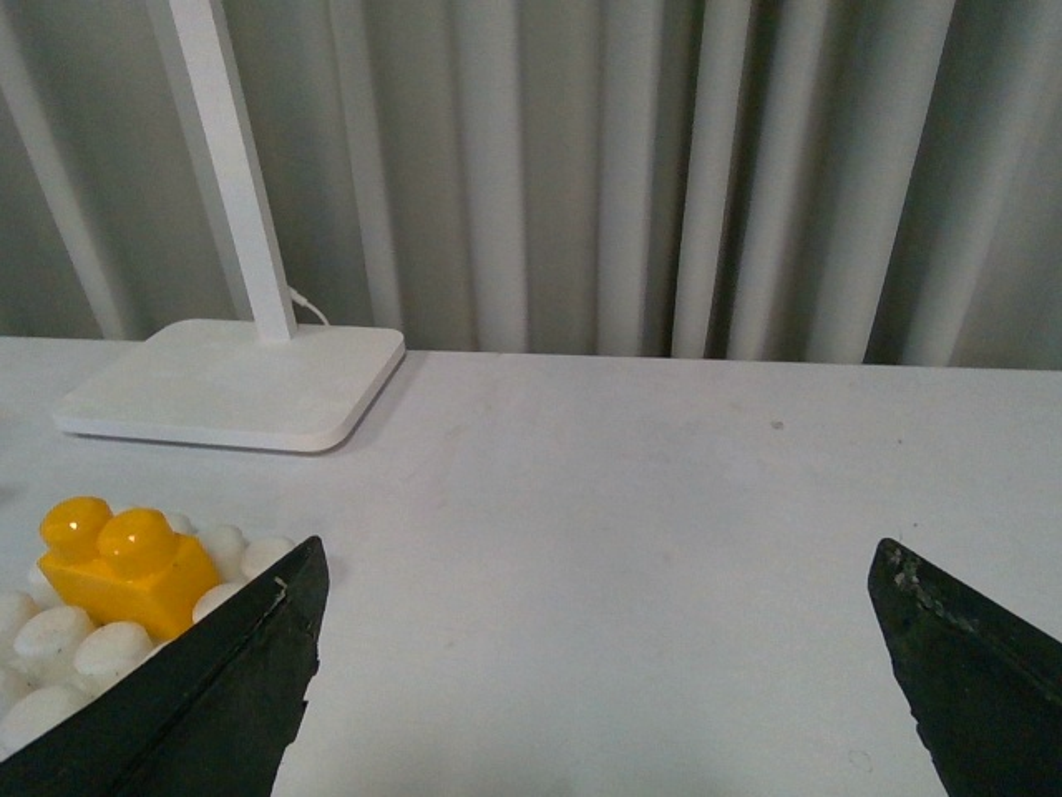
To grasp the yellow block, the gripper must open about 67 mm.
